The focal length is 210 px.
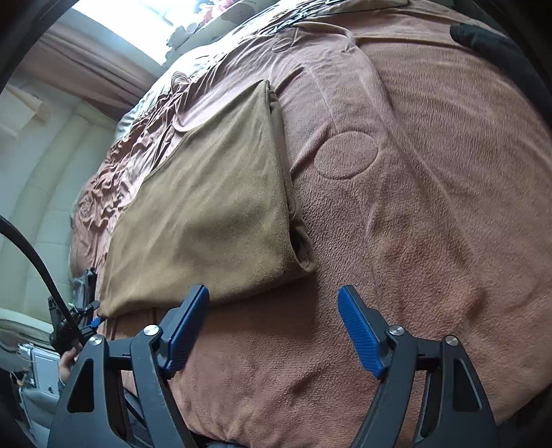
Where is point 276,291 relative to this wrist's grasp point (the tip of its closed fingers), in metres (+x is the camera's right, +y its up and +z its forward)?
(0.001, -0.006, 0.025)

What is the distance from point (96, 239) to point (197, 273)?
2.957ft

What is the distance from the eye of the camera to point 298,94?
23.4cm

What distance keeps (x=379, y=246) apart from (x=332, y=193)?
0.175ft

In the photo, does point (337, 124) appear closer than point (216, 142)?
Yes

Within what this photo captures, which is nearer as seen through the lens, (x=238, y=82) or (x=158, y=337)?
(x=158, y=337)

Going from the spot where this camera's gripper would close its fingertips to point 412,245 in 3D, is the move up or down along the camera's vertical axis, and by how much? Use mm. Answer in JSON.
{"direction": "up", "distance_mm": 29}

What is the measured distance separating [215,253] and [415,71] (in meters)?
0.268

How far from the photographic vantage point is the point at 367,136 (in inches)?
5.96

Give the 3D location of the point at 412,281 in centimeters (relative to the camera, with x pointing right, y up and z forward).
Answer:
(7.8, -2.8, 10.4)

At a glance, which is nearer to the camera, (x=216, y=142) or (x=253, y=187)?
(x=253, y=187)

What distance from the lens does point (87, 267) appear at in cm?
69.9

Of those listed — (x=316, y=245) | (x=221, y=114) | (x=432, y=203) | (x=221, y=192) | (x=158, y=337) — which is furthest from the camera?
(x=221, y=114)

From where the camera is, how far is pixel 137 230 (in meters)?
0.351

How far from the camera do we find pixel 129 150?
0.804 meters

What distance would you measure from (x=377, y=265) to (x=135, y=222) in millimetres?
425

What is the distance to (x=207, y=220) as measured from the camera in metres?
0.211

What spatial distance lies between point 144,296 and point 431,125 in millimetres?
345

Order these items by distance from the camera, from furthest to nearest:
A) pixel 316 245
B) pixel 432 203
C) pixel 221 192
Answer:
pixel 221 192 → pixel 316 245 → pixel 432 203

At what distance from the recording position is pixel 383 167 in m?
0.133

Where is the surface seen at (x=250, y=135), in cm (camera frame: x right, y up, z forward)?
(-2.6, 11.0, 22.8)

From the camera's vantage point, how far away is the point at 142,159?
0.605 m

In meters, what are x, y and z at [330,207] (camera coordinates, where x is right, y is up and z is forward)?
(0.040, 0.018, 0.150)

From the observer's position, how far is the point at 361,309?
8.8 cm

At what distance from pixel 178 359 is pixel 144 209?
0.381 m

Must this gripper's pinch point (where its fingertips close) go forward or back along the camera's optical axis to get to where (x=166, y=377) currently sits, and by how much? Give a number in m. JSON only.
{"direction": "back", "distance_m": 0.072}

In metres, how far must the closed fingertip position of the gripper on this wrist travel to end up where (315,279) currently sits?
0.029
